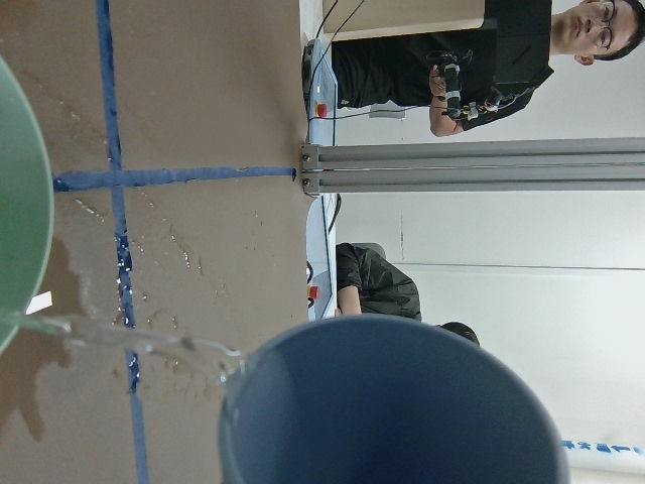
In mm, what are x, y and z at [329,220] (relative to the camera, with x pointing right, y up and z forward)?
(13, 51, 1174)

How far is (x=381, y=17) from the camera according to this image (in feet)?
3.814

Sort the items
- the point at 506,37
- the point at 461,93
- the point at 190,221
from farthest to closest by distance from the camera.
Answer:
1. the point at 461,93
2. the point at 506,37
3. the point at 190,221

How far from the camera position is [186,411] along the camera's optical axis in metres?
0.345

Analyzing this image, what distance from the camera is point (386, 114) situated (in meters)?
1.796

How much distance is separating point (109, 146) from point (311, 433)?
0.618 ft

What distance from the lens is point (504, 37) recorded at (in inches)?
44.56

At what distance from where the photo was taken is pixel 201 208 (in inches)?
14.29

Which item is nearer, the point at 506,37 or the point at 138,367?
the point at 138,367

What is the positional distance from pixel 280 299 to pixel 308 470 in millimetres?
385

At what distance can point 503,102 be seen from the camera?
123.2 centimetres

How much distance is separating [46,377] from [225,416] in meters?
0.118

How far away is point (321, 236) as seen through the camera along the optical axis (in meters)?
1.062

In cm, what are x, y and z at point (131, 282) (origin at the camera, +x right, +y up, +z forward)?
(-11.6, -2.6, 28.0)

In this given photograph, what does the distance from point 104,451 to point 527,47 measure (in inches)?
47.83

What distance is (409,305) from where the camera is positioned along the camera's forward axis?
1539 mm

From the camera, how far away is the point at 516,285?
8.047ft

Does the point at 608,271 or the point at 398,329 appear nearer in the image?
the point at 398,329

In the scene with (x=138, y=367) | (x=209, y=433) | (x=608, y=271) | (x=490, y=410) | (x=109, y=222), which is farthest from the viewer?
(x=608, y=271)

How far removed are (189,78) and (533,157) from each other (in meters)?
0.408

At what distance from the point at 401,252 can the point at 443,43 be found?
1.313 m

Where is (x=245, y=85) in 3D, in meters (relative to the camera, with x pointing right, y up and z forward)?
(-0.074, 0.148, 0.443)

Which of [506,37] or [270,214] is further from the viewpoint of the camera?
[506,37]
